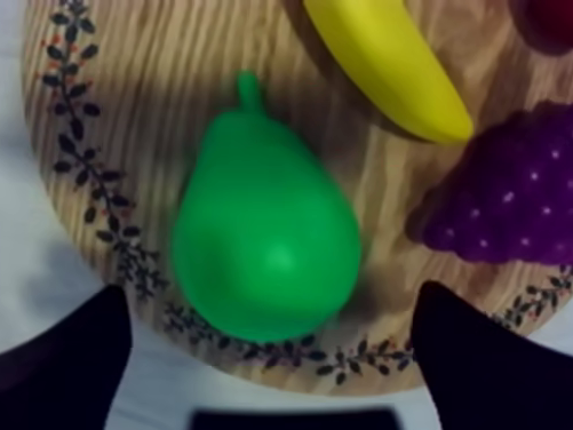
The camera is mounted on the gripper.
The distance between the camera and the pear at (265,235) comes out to 136mm.
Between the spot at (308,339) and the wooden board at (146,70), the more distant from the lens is the spot at (308,339).
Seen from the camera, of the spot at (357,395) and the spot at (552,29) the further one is the spot at (357,395).
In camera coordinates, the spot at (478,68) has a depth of 188mm.
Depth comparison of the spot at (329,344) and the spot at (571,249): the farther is the spot at (329,344).
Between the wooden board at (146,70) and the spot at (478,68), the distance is 150mm.
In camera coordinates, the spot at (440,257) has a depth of 216mm.
